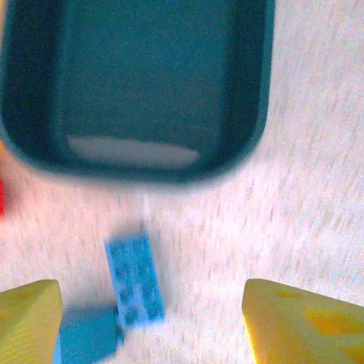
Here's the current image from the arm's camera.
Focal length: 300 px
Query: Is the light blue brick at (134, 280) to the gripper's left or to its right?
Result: left
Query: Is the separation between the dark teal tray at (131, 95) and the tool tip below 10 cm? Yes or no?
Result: no
